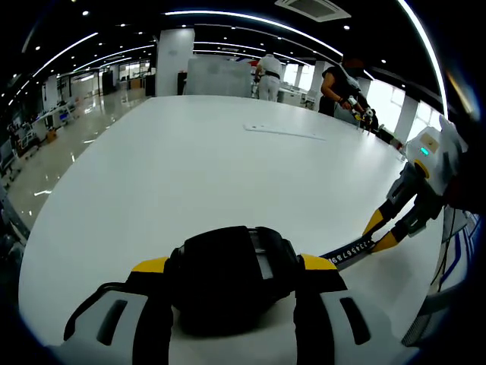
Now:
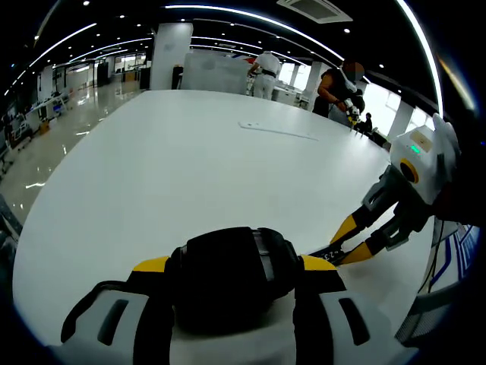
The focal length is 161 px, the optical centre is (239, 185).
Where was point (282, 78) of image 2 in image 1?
[286, 79]
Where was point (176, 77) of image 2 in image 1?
[181, 82]
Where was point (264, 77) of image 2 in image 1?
[268, 78]
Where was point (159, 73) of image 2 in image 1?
[163, 79]
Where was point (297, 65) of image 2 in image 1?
[300, 65]
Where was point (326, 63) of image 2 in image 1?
[328, 62]
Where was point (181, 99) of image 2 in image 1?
[186, 104]
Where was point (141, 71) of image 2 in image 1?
[146, 78]
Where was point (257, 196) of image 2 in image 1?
[263, 198]
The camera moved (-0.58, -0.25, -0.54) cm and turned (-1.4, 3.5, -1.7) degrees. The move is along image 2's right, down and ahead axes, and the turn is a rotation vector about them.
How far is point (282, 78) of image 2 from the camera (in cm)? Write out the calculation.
Same point in image 1: (286, 79)
Lens distortion: too large to triangulate
Depth ≈ 534.7 cm
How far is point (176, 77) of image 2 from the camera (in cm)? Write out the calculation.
Same point in image 1: (181, 82)
Lens distortion: too large to triangulate
Depth ≈ 337.3 cm
